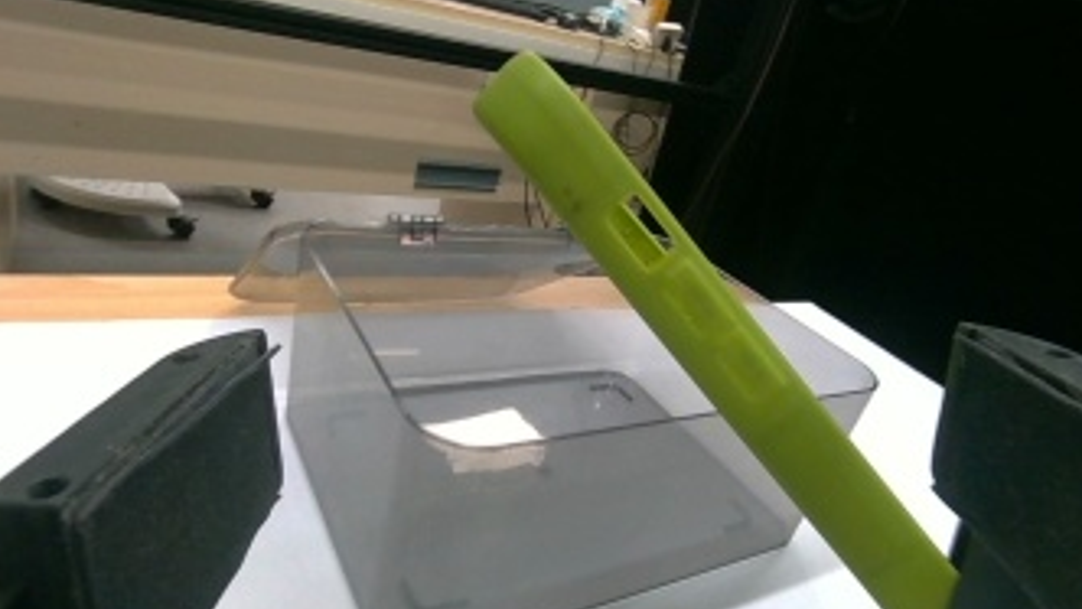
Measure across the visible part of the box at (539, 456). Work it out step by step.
Actual size ~ 19.1 cm
Edges: (466, 229), (588, 607)
Size in pixels = sqrt((588 - 466)**2 + (607 - 229)**2) = 397 px
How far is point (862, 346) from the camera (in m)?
0.626
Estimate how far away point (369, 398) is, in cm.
23.5
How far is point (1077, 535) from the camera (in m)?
0.073
